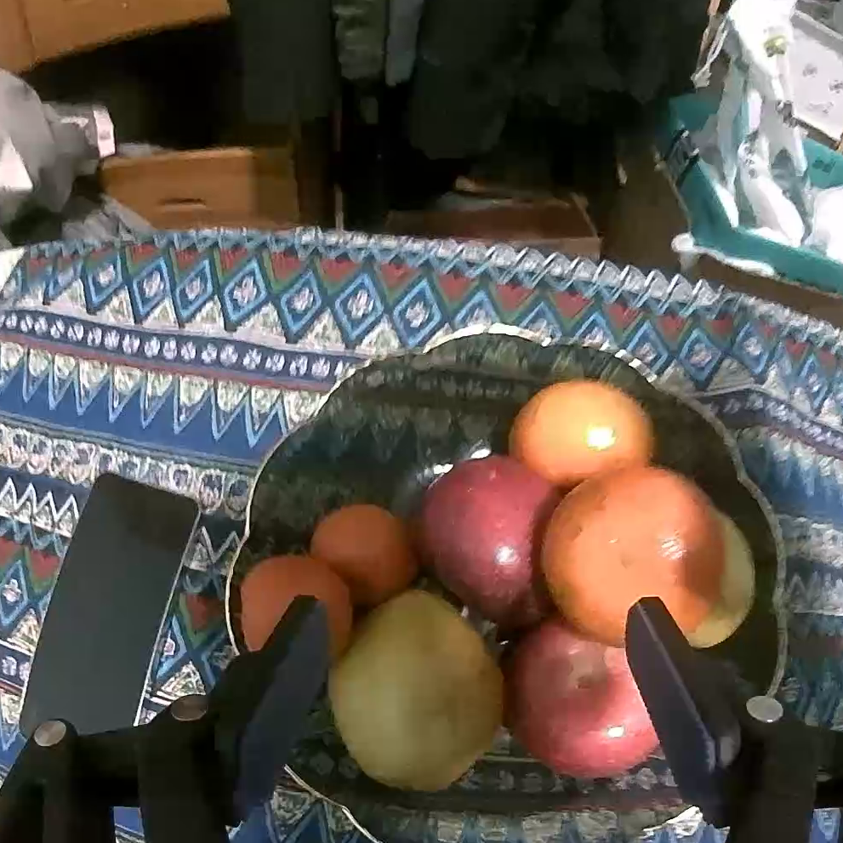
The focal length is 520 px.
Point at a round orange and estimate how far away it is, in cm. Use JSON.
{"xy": [574, 432], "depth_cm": 22.0}
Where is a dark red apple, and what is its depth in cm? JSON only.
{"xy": [574, 704], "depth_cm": 17.8}
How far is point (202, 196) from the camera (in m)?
0.617
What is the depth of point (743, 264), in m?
0.447
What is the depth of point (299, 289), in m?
0.292
